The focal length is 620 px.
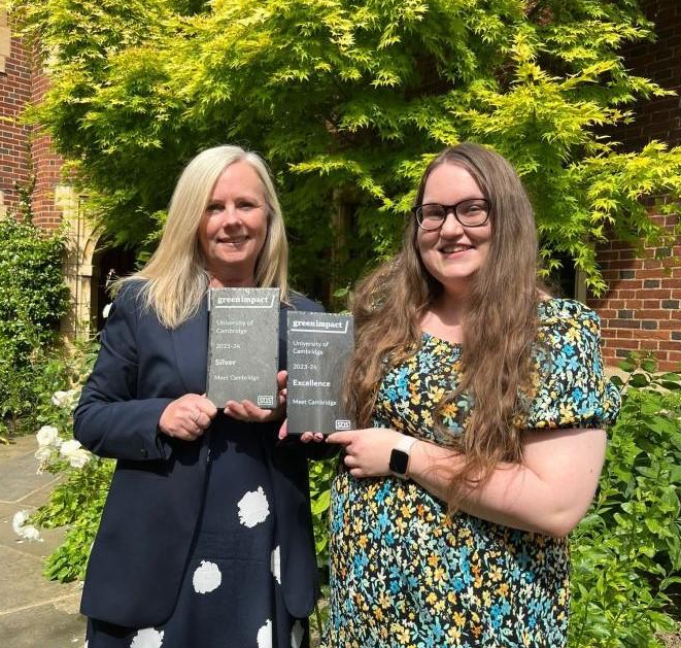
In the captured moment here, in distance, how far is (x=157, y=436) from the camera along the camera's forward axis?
159 centimetres

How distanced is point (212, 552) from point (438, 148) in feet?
10.4

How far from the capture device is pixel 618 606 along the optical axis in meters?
2.41

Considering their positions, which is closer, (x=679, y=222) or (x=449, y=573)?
(x=449, y=573)

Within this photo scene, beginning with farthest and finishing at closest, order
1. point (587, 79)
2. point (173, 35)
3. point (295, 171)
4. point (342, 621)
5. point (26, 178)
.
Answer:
1. point (26, 178)
2. point (173, 35)
3. point (295, 171)
4. point (587, 79)
5. point (342, 621)

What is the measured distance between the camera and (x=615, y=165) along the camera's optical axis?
12.5 feet

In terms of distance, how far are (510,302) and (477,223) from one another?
210 mm

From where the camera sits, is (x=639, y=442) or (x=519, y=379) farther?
(x=639, y=442)

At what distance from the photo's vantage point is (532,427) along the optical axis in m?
1.33

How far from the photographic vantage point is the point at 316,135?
4204 millimetres

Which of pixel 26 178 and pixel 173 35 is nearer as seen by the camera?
pixel 173 35

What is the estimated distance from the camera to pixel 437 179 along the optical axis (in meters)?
1.52

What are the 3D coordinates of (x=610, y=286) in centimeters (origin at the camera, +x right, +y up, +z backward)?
(230, 32, -527)

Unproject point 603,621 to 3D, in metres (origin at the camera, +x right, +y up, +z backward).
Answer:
(0.94, -1.06, -2.20)

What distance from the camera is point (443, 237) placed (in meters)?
1.51

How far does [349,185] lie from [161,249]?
2875 millimetres

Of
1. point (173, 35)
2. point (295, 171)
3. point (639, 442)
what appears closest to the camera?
point (639, 442)

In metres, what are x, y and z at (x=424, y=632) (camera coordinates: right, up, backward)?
(0.20, -0.72, -1.45)

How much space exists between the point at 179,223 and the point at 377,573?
1.08m

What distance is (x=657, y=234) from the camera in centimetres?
419

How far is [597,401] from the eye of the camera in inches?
52.1

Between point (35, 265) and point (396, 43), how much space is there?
22.7 ft

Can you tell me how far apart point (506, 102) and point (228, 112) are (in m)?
1.90
